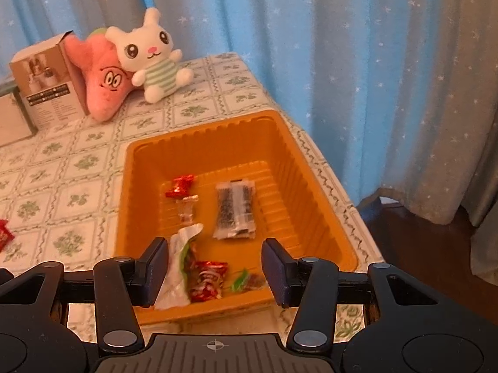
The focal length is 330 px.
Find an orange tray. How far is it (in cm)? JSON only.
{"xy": [255, 146], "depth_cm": 46.1}
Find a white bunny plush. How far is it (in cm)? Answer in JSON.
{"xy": [144, 50], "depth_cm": 61.5}
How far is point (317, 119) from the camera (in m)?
0.996
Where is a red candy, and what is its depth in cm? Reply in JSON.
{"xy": [183, 183], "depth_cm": 43.4}
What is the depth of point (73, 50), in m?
0.623
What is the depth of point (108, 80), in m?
0.657
